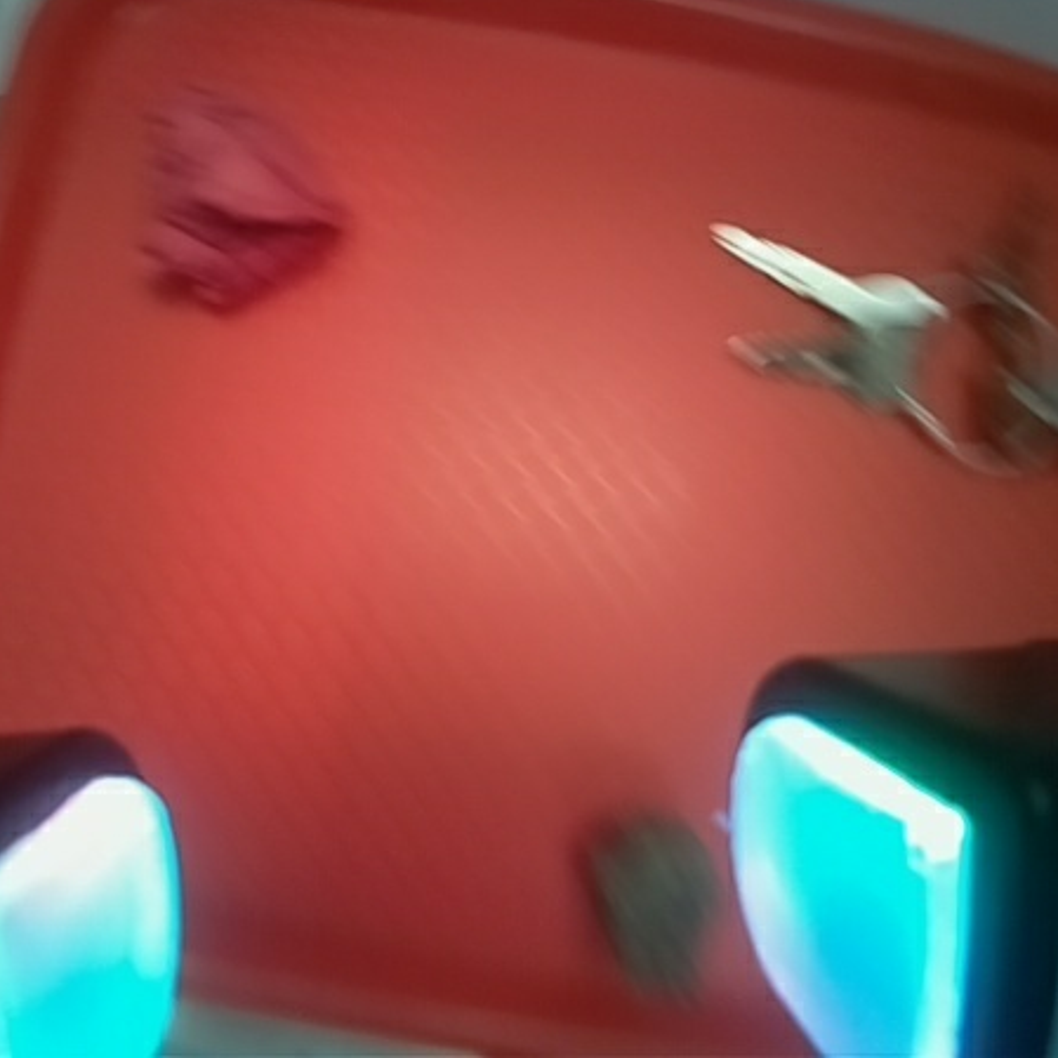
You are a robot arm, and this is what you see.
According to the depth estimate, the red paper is 21 cm from the camera.
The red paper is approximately 5 cm in width.
